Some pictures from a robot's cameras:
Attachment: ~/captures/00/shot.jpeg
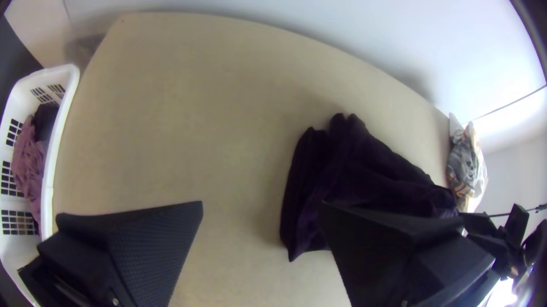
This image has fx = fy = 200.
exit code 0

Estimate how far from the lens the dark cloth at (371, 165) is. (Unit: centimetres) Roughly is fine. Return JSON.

{"result_cm": 28}

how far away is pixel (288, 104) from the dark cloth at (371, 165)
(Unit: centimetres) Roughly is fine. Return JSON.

{"result_cm": 17}

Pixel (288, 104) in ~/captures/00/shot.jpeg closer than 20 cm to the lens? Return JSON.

{"result": false}

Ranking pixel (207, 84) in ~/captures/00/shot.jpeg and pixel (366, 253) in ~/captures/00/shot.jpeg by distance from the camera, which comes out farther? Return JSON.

{"result": "pixel (207, 84) in ~/captures/00/shot.jpeg"}

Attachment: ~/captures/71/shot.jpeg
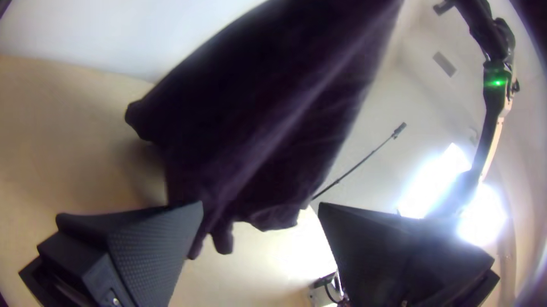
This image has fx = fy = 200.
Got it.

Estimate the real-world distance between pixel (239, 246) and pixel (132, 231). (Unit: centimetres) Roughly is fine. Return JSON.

{"result_cm": 33}

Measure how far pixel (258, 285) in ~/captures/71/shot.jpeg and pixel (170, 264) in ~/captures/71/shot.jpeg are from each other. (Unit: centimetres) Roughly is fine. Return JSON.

{"result_cm": 30}

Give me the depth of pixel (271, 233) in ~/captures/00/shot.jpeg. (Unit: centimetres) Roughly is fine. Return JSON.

{"result_cm": 26}

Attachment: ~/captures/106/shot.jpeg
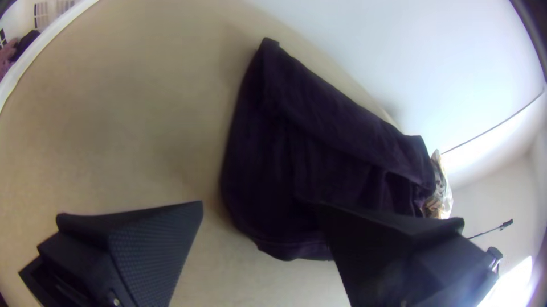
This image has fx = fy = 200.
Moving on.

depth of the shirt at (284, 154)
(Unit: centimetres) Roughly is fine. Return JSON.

{"result_cm": 20}

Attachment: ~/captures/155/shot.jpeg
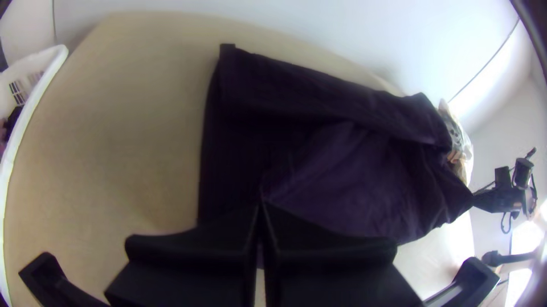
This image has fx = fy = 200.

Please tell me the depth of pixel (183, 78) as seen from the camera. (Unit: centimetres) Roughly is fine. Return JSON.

{"result_cm": 23}

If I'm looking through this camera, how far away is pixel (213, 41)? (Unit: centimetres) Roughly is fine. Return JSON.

{"result_cm": 29}

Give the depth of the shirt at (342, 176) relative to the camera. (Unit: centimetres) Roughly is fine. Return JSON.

{"result_cm": 22}

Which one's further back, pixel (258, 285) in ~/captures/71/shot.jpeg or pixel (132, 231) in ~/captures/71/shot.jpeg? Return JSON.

{"result": "pixel (258, 285) in ~/captures/71/shot.jpeg"}

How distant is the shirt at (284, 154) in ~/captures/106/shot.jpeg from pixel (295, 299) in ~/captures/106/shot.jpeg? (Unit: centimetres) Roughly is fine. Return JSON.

{"result_cm": 16}

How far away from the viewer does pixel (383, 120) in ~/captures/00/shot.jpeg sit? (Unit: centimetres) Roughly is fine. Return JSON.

{"result_cm": 36}

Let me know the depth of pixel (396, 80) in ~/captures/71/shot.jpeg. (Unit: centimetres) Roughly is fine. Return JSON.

{"result_cm": 148}

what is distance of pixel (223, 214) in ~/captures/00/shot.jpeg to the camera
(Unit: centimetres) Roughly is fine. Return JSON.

{"result_cm": 25}

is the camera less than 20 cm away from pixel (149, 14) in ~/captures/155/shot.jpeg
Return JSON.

{"result": false}

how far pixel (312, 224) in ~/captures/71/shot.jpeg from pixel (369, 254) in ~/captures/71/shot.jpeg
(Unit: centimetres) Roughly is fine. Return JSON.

{"result_cm": 60}

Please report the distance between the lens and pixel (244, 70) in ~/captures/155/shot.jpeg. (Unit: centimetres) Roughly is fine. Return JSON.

{"result_cm": 23}

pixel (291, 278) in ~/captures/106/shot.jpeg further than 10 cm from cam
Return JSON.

{"result": true}

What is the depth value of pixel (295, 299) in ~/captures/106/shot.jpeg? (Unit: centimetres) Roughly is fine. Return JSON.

{"result_cm": 16}

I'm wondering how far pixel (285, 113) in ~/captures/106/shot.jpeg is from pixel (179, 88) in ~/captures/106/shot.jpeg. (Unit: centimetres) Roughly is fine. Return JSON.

{"result_cm": 12}

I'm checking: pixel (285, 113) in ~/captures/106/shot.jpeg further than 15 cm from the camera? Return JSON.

{"result": true}

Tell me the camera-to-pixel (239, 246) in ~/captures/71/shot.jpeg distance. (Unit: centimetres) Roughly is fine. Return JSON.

{"result_cm": 34}

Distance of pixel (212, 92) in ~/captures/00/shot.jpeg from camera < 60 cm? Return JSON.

{"result": true}

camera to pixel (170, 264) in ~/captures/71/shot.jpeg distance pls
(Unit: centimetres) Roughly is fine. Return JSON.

{"result_cm": 7}

